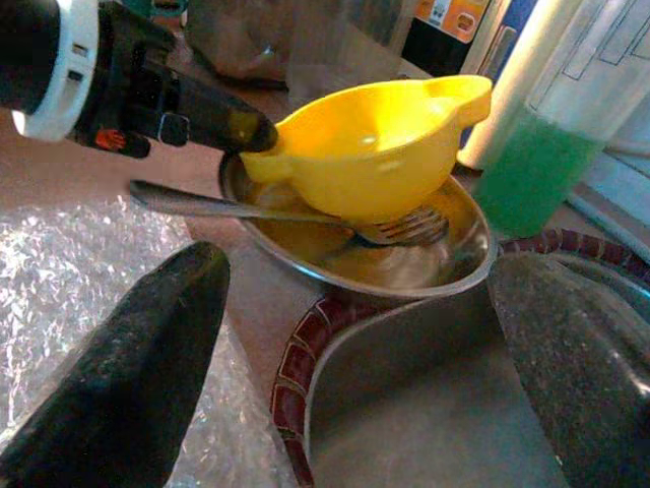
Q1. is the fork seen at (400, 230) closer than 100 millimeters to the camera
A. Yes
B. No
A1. B. No

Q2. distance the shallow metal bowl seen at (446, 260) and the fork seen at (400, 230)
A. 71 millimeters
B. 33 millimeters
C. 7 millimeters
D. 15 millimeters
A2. B. 33 millimeters

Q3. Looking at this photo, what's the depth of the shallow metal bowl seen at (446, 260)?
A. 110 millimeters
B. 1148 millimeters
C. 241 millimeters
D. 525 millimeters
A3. C. 241 millimeters

